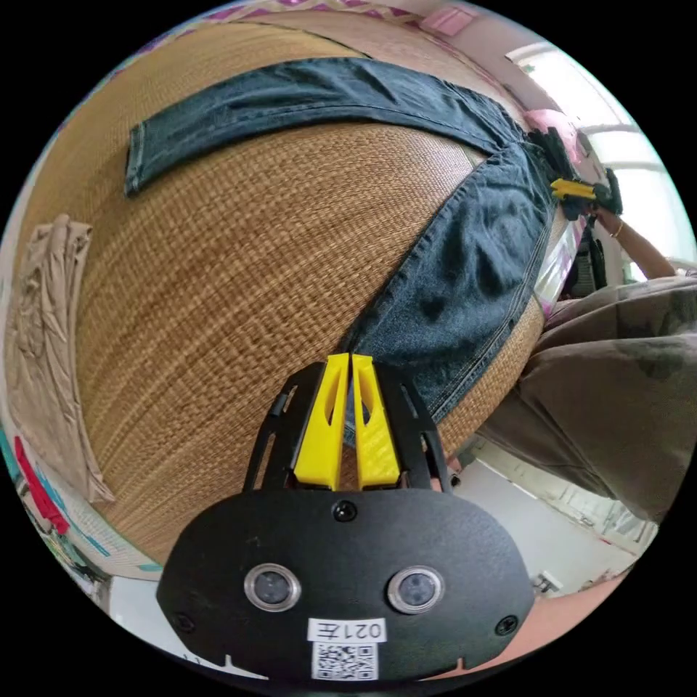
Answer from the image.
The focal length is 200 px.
Taking 320 millimeters as the threshold, is the woven straw mat at (239, 276) beyond it from the camera? Write 1 for yes and 0 for no.
Answer: 0
I'd like the distance from the camera to point (200, 447). In millimeters, please.
Answer: 199 millimeters
Can you measure point (249, 289) to point (481, 318), in millimeters?
Answer: 313 millimeters
Please estimate how far the blue jeans at (465, 247) lies from point (283, 298). In millimeters, please.
Answer: 258 millimeters
